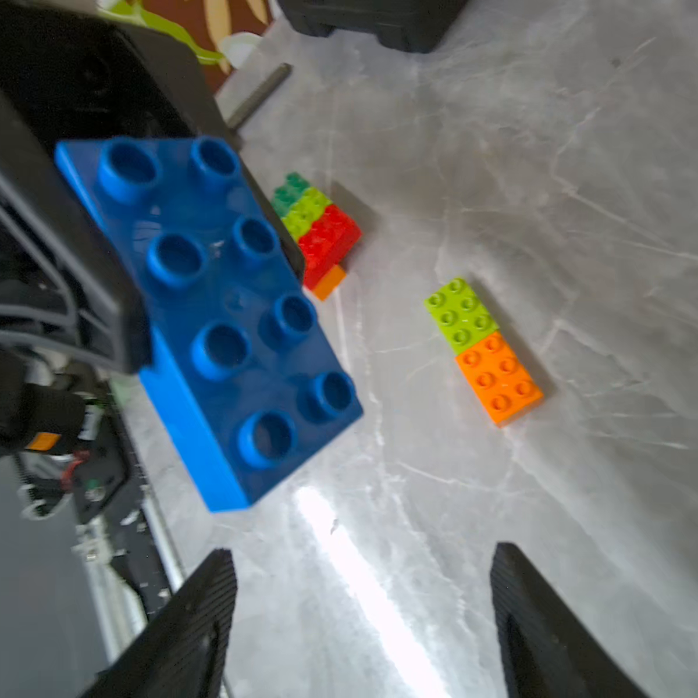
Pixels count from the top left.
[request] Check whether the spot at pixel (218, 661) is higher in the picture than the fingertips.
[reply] No.
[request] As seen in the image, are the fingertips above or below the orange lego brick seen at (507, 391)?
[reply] The fingertips appear below the orange lego brick seen at (507, 391) in the image.
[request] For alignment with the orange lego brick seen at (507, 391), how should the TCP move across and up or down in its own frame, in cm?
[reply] You'd move 9.3 cm right and 4.1 cm down.
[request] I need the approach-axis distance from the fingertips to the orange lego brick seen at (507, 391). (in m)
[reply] Estimated 0.141 m.
